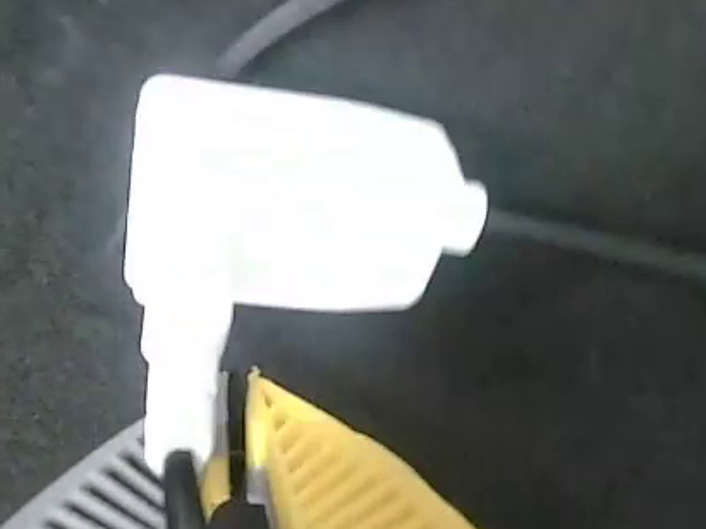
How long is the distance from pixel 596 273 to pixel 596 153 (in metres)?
0.024

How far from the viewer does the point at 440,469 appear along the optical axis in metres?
0.170

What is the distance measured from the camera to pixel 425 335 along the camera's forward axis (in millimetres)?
153

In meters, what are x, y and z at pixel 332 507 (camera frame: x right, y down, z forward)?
(-0.003, 0.032, 0.102)

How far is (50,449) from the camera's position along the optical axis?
168 mm

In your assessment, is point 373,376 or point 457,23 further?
point 373,376

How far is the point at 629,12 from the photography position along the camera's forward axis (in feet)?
0.406

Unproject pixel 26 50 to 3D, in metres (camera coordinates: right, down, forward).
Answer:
(-0.054, -0.035, 0.126)

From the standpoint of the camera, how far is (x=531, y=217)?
14.1cm

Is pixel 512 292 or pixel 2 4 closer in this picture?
pixel 2 4

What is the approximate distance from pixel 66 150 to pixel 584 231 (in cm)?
9.2

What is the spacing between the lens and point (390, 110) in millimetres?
131

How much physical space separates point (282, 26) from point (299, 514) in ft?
0.243

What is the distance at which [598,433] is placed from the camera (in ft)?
0.542

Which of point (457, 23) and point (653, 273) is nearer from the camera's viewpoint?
point (457, 23)

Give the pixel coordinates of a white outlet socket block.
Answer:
(291,218)

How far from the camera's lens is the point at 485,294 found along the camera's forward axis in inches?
5.86

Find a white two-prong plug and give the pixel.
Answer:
[182,364]

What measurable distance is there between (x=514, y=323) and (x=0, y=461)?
0.116 metres
